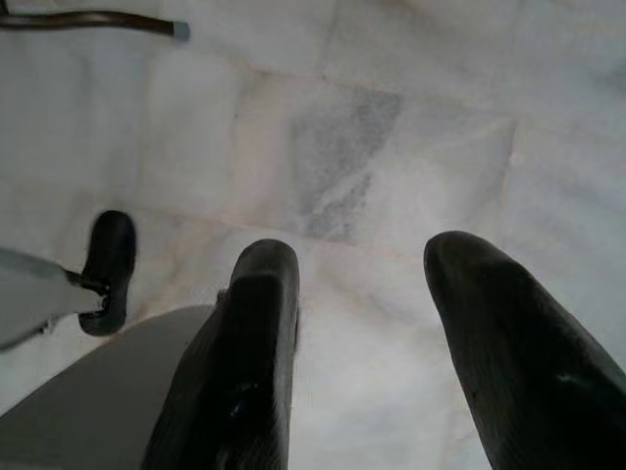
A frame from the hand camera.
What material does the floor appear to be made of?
Marble or similar stone

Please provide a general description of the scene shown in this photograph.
The camera looks down at a pale floor with grey veining, with two dark gripper fingers extending up from the lower edge. A grey object with a black, rounded end piece is visible on the left, beside a smooth grey surface. A brown tube with a light grey tip enters from the upper left corner.

Camera-to-tiled floor seen at (342, 146) range? A rough figure will do. Reply in plain English.
Around 24 in.

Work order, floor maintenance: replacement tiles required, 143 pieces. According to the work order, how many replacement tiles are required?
The work order requires 143 replacement tiles.

